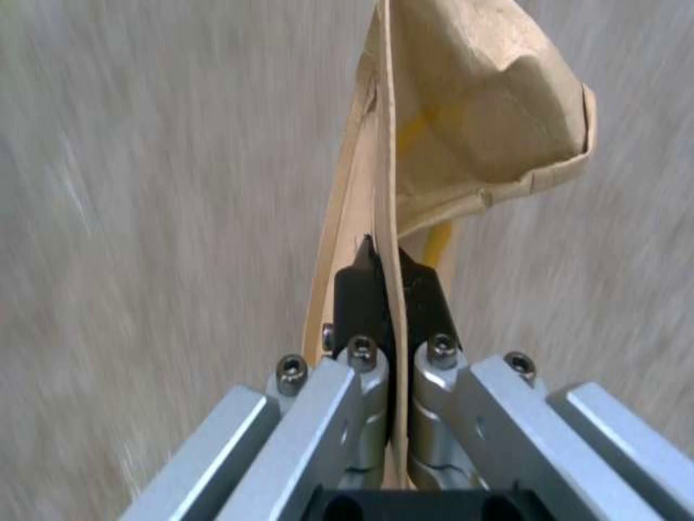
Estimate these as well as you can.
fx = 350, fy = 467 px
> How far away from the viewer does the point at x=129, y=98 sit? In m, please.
0.310 m
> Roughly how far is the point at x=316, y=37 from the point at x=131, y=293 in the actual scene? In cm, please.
22.6 cm
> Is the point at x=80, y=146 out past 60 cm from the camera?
no
